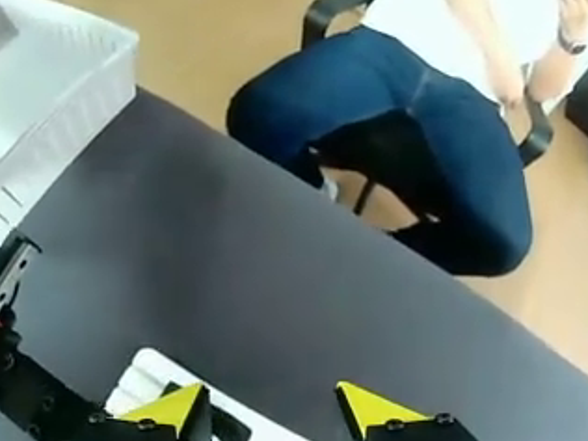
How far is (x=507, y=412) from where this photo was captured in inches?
11.31

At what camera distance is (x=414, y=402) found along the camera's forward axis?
0.285 m

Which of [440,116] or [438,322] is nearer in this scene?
[438,322]

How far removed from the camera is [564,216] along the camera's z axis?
4.274ft

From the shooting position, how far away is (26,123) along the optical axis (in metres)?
0.357

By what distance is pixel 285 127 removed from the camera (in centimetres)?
72.0

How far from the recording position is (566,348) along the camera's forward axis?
107.5 cm

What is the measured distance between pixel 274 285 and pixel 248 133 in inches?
18.84

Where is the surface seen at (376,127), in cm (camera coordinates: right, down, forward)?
(16.9, -19.2, 78.2)

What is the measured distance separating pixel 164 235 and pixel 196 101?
1117 millimetres

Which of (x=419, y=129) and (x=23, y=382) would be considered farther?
(x=419, y=129)

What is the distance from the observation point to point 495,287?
114.3cm

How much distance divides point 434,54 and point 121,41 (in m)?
0.653

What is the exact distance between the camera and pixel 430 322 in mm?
316

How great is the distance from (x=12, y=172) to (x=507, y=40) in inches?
35.06

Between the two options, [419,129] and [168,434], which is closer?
[168,434]

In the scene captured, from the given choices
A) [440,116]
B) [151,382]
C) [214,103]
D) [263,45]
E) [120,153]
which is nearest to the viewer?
[151,382]

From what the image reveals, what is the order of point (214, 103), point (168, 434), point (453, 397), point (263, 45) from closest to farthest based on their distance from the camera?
point (168, 434) → point (453, 397) → point (214, 103) → point (263, 45)

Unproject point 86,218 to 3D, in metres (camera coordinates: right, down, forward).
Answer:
(-0.184, -0.004, 0.316)

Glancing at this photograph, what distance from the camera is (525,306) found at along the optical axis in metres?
1.126

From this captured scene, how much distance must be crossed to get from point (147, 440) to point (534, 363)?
14.26 inches

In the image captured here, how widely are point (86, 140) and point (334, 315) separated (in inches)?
11.16

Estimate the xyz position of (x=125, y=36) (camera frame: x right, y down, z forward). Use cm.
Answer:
(-15.4, -17.4, 31.3)
